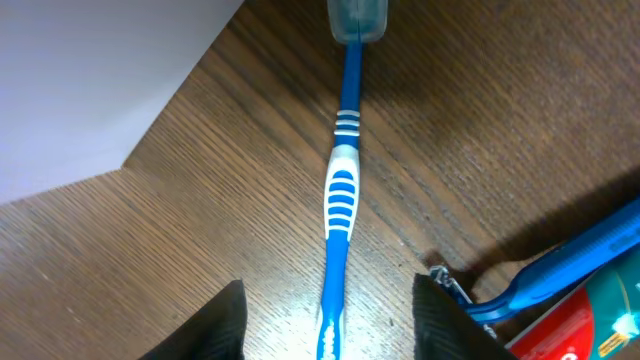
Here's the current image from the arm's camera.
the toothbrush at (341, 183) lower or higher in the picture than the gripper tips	Higher
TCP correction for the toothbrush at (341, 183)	Right 0.9 centimeters and up 1.9 centimeters
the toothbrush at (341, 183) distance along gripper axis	3.7 centimeters
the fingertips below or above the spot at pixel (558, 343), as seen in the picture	Above
